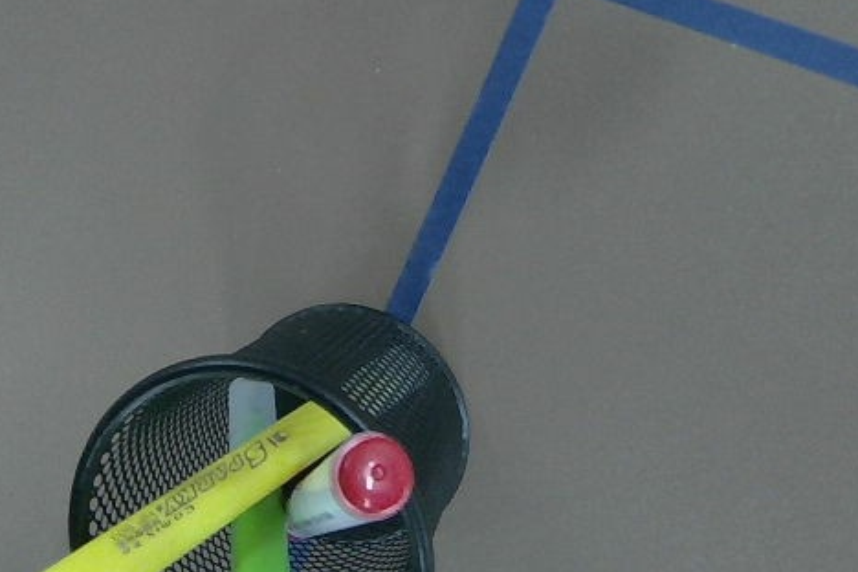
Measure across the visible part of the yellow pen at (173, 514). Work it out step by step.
Real span ≈ 1.6 cm
Endpoints: (161, 495), (195, 546)
Span in pixels = √((195 - 161)² + (546 - 495)²) = 61 px
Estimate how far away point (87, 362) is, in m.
0.32
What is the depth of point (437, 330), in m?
0.28
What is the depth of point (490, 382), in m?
0.28
